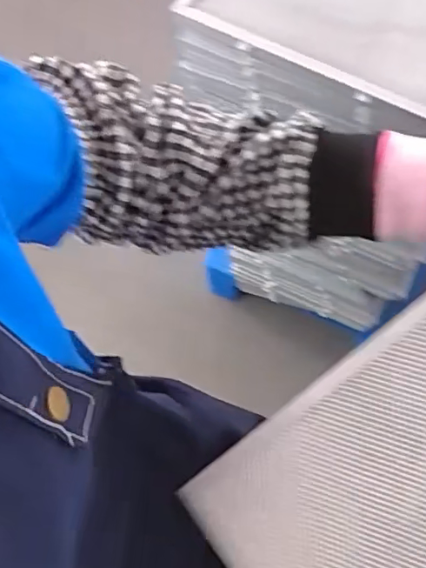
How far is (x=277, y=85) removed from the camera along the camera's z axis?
0.494 m

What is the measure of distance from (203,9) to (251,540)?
438mm

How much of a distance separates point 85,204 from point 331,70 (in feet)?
0.797

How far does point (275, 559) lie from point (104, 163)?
0.930ft

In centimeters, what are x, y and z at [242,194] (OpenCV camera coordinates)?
(2.0, -5.5, 34.1)

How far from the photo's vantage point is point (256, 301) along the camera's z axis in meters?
1.258

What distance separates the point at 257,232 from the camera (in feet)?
1.163

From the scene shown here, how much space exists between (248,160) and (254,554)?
10.23 inches

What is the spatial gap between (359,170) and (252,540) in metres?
0.251

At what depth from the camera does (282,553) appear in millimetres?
352

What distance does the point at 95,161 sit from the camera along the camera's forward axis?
332 mm

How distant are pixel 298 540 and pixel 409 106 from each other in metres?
0.340

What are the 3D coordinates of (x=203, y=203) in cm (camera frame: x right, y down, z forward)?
(-0.5, -5.0, 34.4)

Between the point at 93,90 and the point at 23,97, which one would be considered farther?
the point at 93,90

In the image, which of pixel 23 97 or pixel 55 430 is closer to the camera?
pixel 55 430

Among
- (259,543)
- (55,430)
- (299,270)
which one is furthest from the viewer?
(299,270)

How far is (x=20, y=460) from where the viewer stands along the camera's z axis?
222mm

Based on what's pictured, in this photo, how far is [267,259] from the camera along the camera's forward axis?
0.888 meters

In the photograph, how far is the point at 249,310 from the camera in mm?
1268

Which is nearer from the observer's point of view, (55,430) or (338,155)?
(55,430)

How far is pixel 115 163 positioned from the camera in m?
0.328

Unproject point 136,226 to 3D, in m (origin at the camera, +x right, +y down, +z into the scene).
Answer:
(-0.051, -0.037, 0.366)

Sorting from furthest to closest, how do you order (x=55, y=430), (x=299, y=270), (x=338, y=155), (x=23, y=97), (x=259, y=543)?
(x=299, y=270) → (x=259, y=543) → (x=338, y=155) → (x=23, y=97) → (x=55, y=430)
